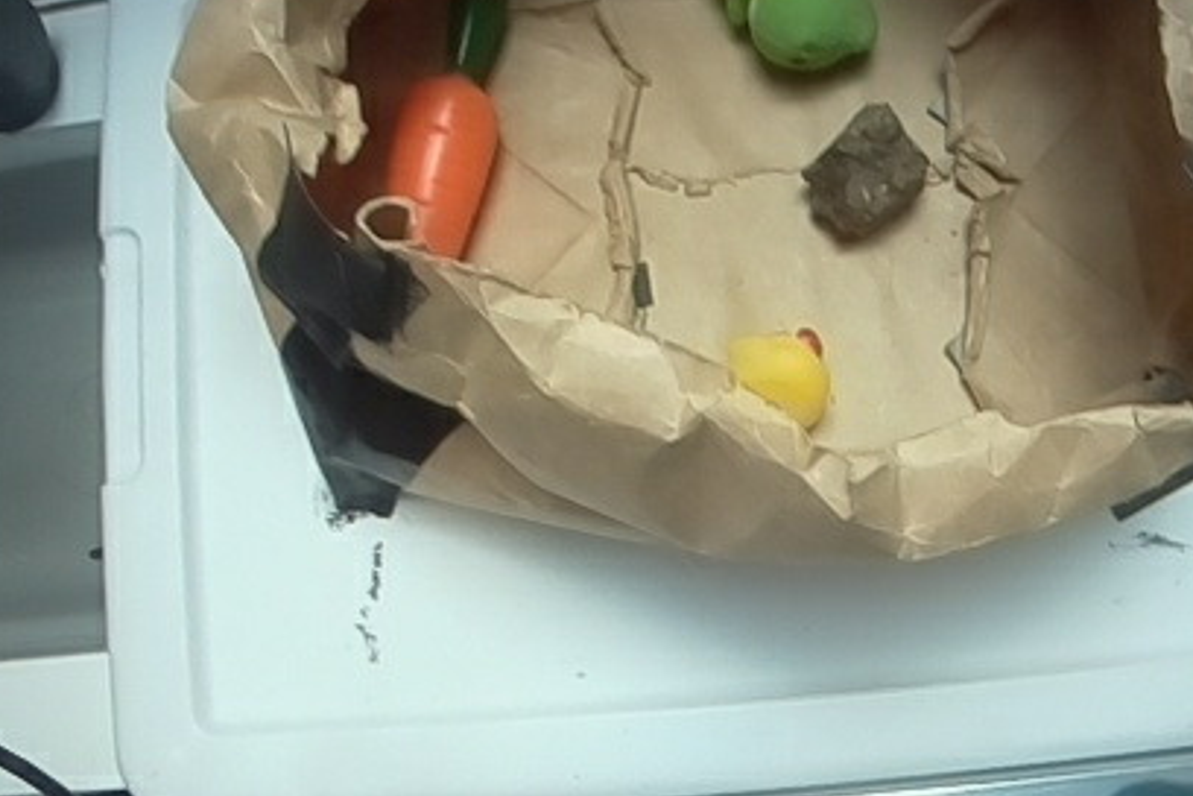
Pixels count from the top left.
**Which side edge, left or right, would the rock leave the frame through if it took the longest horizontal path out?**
left

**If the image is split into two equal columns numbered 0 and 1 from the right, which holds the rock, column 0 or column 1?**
column 0

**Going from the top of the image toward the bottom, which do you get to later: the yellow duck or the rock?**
the yellow duck

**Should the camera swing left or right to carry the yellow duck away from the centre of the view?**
left

